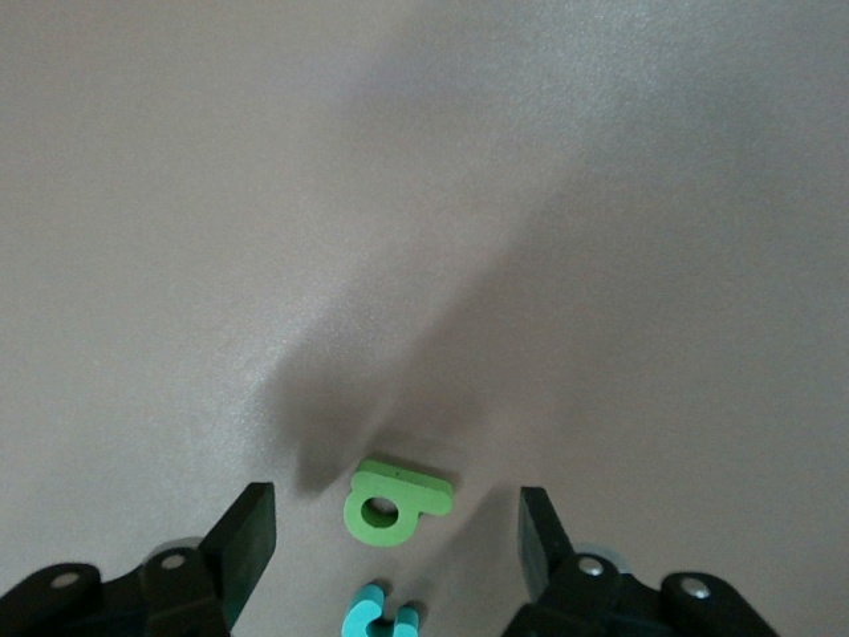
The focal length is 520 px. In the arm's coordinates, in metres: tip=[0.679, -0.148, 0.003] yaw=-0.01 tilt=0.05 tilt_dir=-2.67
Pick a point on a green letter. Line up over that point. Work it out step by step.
Green letter: at (394, 500)
Spot straight below the gripper: (396, 518)
Gap right in the image ≈ 0.000 m
Gap up in the image ≈ 0.006 m
Image right, in the arm's axes = (cos(yaw), sin(yaw)) = (cos(-0.01), sin(-0.01)) = (1.000, -0.010)
Image up, in the arm's axes = (-sin(yaw), cos(yaw)) = (0.010, 1.000)
Move = gap right * image right + gap up * image up = 0.000 * (1.000, -0.010) + 0.006 * (0.010, 1.000) = (0.000, 0.006) m
New position = tip + move = (0.679, -0.148) + (0.000, 0.006) = (0.679, -0.142) m
Distance to move = sqrt(0.000^2 + 0.006^2) = 0.006 m
Already lined up (within 0.02 m)? 0.006 < 0.02, so yes
